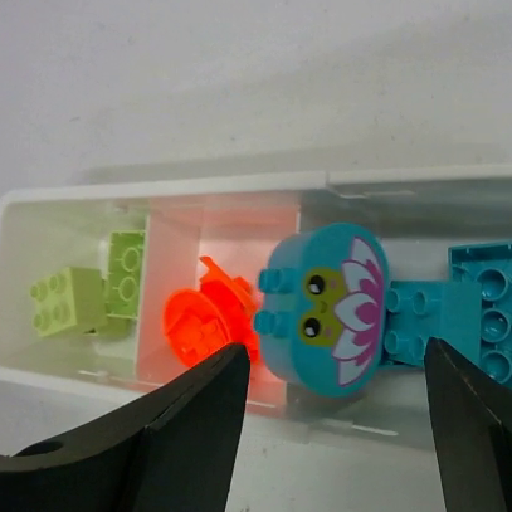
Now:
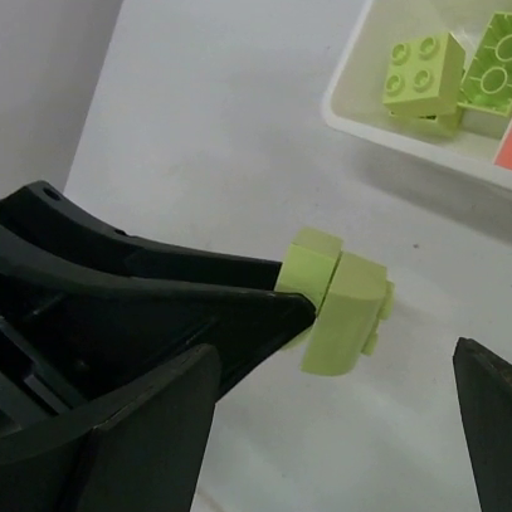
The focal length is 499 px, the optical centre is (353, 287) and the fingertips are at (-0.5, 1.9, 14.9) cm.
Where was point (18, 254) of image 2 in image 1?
out of view
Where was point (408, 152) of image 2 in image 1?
[64, 390]
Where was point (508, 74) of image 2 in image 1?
[137, 281]
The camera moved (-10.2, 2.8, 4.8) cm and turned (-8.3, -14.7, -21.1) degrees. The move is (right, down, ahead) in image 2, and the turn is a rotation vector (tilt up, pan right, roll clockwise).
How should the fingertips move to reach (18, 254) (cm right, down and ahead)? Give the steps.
Same point in image 1: out of view, so can't triangulate
Estimated depth ≈ 15.0 cm
Right of the camera = (x − centre x) × depth / focal length = (18 − 353) × 15.0 / 499 = -10.1 cm
Down from the camera = (y − centre y) × depth / focal length = (254 − 287) × 15.0 / 499 = -1.0 cm
From the fingertips = (right, down, depth) − fingertips = (-10.1, -1.0, 15.0) − (-0.5, 1.9, 14.9) = (-9.6, -2.9, 0.1) cm
Would the fingertips close on that exact spot? no
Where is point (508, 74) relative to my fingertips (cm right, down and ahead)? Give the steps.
Same point in image 1: (137, 281)
Lens distortion: small
Without the rotation = (137, 281) rotated by (8.3, 14.7, 21.1) degrees = (299, 161)
Disparity in x = 299 − 508 = -209 px
Pixels from centre = 299 − 353 = -54 px
Depth = (focal length × move right − pixels from centre × move ahead) / disparity = (499 × (-10.2) − (-54) × 4.8) / (-209) = (-5089.8 − (-259.2)) / (-209) = -4830.6 / (-209) = 23.1 cm
Right of the camera ≈ 7.3 cm
Down from the camera ≈ -10.0 cm
From the fingertips = (right, down, depth) − fingertips = (7.3, -10.0, 23.1) − (-0.5, 1.9, 14.9) = (7.8, -11.9, 8.2) cm
Would the fingertips close on that exact spot? no
